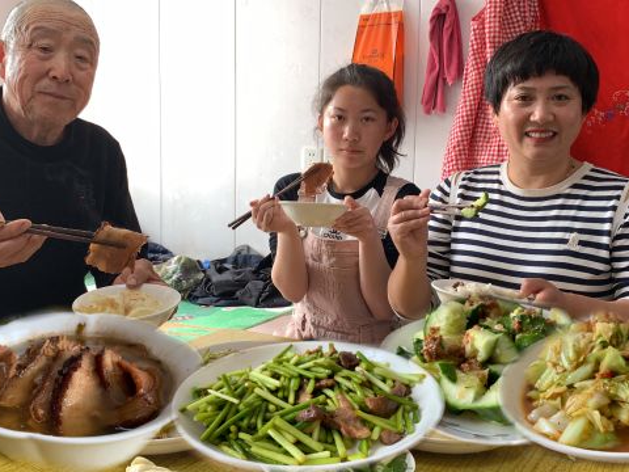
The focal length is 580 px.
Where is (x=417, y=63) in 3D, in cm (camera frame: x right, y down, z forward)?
(49, -83, 282)

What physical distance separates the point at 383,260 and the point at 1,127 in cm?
72

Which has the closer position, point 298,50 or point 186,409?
point 186,409

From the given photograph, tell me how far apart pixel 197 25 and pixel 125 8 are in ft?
1.89

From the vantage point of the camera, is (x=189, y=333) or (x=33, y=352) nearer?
(x=33, y=352)

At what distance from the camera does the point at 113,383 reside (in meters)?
0.45

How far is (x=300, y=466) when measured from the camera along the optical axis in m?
0.47

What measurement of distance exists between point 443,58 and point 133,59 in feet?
7.10

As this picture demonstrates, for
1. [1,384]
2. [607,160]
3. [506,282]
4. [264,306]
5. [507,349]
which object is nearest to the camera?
[1,384]

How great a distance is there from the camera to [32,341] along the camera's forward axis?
505 mm

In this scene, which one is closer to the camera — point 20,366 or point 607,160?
point 20,366

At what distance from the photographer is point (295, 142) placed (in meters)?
3.32

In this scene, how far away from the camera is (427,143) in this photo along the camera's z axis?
2834mm

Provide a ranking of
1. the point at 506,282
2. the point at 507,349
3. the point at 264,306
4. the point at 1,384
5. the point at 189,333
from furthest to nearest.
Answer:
1. the point at 264,306
2. the point at 506,282
3. the point at 189,333
4. the point at 507,349
5. the point at 1,384

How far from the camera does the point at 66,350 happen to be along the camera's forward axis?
0.47 meters

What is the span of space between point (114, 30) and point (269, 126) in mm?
1356

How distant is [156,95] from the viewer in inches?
150

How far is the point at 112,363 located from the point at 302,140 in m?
2.90

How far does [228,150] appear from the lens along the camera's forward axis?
358 cm

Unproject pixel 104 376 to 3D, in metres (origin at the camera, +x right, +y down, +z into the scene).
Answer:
(-0.16, 0.11, 0.45)

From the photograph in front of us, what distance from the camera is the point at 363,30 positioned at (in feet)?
9.45

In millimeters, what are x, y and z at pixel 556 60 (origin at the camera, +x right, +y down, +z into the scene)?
(465, -337, 1138)

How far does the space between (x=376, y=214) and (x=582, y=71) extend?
0.54m
